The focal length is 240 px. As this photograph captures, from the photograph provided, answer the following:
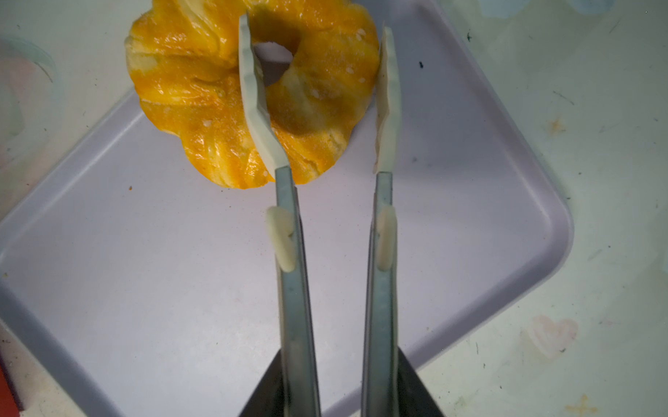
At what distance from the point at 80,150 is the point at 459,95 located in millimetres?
265

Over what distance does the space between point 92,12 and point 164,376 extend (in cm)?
25.9

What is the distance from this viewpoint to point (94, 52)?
181 millimetres

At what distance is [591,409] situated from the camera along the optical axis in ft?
0.624

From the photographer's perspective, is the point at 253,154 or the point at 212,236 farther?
the point at 212,236

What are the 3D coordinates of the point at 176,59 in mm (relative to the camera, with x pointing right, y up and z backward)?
(-85, 75, -137)

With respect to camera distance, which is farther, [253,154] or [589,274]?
[589,274]

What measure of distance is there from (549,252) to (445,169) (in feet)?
0.315

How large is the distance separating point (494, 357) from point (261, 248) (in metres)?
0.199

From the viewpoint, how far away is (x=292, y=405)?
65 millimetres

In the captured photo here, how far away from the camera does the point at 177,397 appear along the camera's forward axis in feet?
0.650

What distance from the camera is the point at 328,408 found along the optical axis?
7.67 inches

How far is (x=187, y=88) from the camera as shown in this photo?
140mm

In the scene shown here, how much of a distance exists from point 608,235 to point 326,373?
0.234 m

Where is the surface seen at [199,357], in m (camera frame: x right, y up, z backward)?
(-0.108, -0.112, -0.194)

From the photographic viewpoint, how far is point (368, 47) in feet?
0.439

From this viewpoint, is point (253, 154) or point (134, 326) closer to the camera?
point (253, 154)

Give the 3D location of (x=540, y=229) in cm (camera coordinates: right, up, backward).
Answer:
(15.1, -1.4, -17.8)

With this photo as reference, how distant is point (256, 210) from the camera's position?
0.596 ft

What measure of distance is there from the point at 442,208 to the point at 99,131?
0.245 metres

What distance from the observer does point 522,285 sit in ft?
0.586
